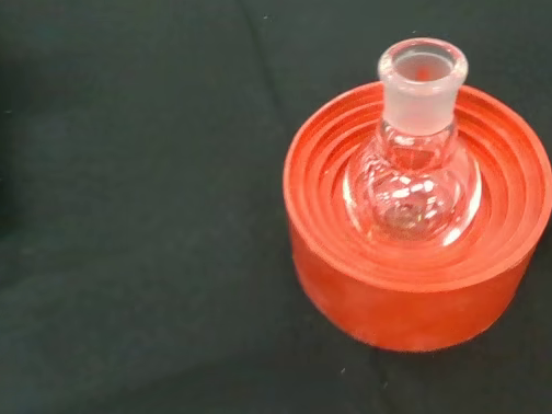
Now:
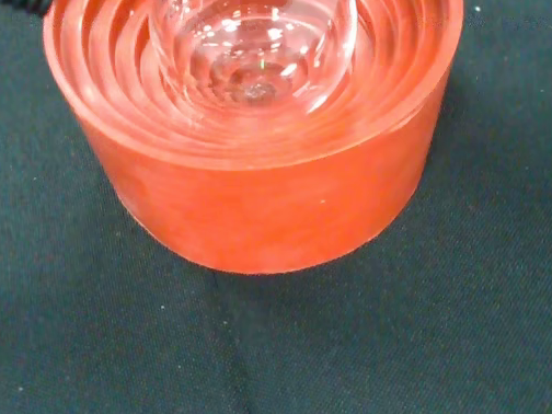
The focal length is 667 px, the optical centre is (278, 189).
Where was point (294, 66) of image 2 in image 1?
[440, 217]
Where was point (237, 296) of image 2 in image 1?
[393, 366]
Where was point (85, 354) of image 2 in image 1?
[294, 401]
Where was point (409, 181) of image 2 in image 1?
[514, 292]
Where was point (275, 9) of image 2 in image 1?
[430, 183]
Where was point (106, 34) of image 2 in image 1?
[316, 192]
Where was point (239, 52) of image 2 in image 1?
[403, 208]
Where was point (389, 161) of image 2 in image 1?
[506, 284]
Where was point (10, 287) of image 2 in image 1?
[239, 353]
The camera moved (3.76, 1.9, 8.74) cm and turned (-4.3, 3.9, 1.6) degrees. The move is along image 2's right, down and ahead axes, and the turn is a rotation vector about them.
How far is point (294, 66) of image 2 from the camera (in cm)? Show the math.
In image 1: (440, 217)
Lens distortion: small
With the camera's turn undone = (440, 217) rotated by (4.3, -3.9, -1.6) degrees = (393, 163)
Parallax in x = 393 − 294 = 99 px
Pixels from centre = 393 − 278 = 115 px
Depth = (focal length × move right − pixels from centre × move ahead) ÷ parallax = (667 × 3.76 − 115 × 8.74) ÷ 99 = (2507.92 − 1005.1) ÷ 99 = 1502.82 ÷ 99 = 15.2 cm
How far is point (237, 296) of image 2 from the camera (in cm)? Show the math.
In image 1: (393, 366)
Lens distortion: small
With the camera's turn undone = (393, 366) rotated by (4.3, -3.9, -1.6) degrees = (349, 309)
Parallax in x = 349 − 237 = 112 px
Pixels from centre = 349 − 278 = 71 px
Depth = (focal length × move right − pixels from centre × move ahead) ÷ parallax = (667 × 3.76 − 71 × 8.74) ÷ 112 = (2507.92 − 620.54) ÷ 112 = 1887.38 ÷ 112 = 16.9 cm
